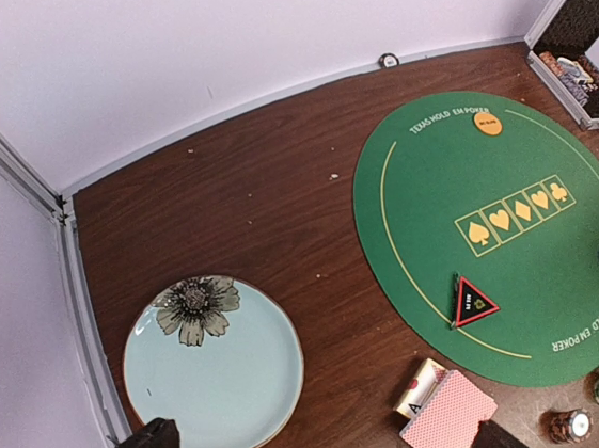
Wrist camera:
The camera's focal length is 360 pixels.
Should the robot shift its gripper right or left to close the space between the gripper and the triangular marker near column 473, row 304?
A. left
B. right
B
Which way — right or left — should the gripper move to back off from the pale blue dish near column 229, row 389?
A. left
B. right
B
